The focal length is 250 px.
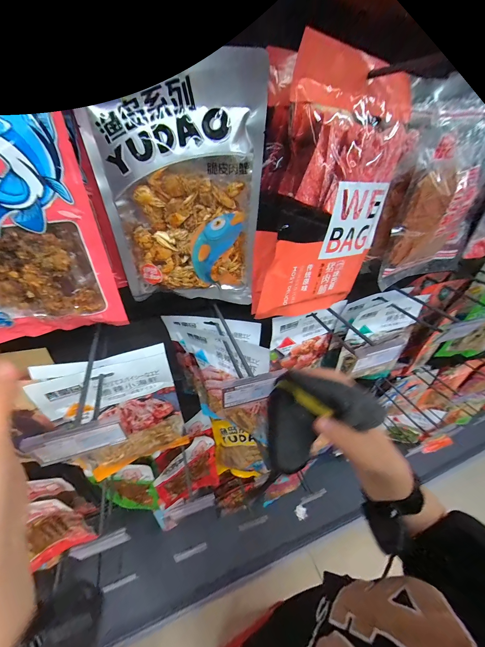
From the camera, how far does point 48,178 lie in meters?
0.195

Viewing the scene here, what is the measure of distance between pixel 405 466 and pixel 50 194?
429mm

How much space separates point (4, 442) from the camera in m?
0.149

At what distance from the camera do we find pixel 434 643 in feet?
0.601

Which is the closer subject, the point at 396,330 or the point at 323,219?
the point at 323,219

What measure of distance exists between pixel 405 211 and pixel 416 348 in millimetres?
514

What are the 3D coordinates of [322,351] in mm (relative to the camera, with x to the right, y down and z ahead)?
(190, 67, 589)

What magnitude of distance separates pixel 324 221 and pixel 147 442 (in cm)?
46.9

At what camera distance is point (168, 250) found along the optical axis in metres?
0.328

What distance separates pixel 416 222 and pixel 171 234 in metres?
0.353

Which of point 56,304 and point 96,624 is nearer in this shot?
point 96,624

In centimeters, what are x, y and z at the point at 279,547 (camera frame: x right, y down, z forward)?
(14.5, 88.4, 97.5)

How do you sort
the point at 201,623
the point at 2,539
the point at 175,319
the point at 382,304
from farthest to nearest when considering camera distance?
the point at 201,623 → the point at 382,304 → the point at 175,319 → the point at 2,539

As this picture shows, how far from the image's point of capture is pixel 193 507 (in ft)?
1.474

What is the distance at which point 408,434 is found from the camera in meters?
1.145

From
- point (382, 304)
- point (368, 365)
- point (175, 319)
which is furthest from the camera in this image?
point (382, 304)

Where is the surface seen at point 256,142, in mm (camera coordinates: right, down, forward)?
(15, -201, 274)

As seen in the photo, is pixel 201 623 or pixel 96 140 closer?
pixel 96 140

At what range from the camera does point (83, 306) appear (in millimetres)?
264

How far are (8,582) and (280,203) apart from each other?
1.285ft

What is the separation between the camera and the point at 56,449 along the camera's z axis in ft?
0.763

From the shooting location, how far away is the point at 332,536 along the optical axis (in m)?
0.972

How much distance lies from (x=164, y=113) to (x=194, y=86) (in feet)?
0.128
